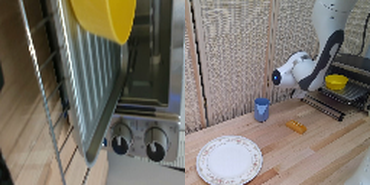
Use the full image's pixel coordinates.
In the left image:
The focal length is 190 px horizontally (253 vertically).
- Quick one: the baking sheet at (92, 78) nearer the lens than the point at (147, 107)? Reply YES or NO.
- YES
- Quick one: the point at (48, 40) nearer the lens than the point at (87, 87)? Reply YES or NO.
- NO
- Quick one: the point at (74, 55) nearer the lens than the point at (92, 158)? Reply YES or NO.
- YES
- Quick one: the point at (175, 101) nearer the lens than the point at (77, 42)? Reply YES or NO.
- NO
